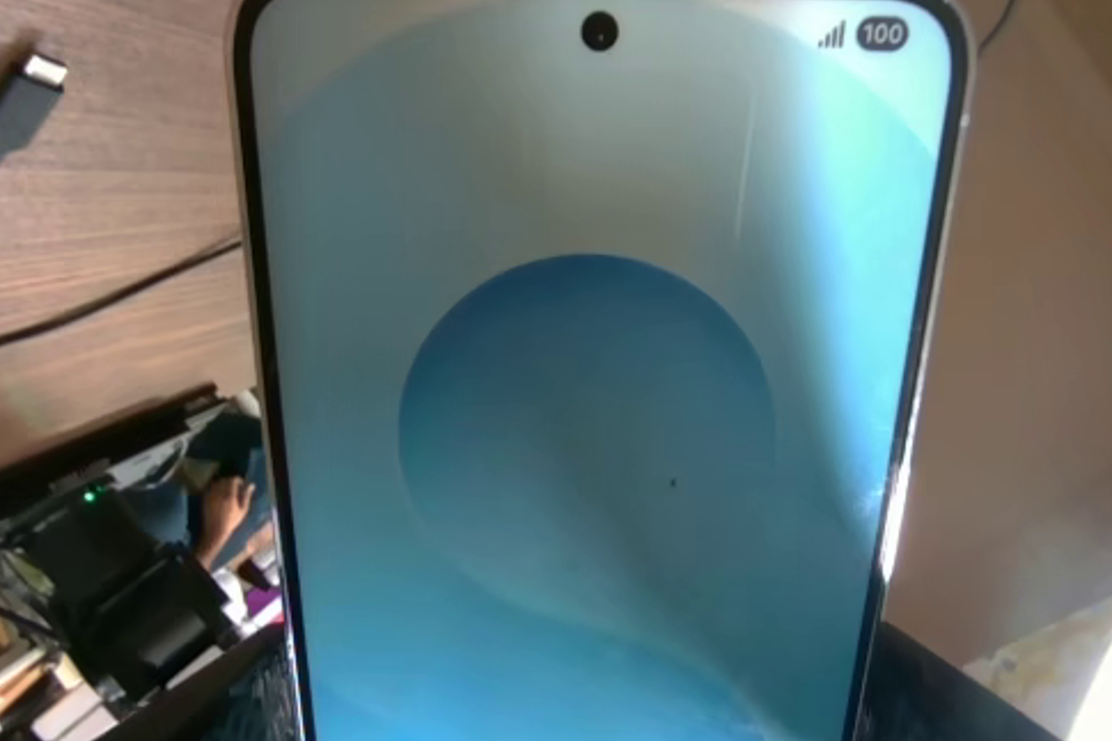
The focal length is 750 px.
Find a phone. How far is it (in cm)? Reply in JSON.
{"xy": [594, 186], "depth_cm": 7.2}
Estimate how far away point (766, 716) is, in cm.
9.1
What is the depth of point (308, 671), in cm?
9.1
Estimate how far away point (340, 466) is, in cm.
8.3
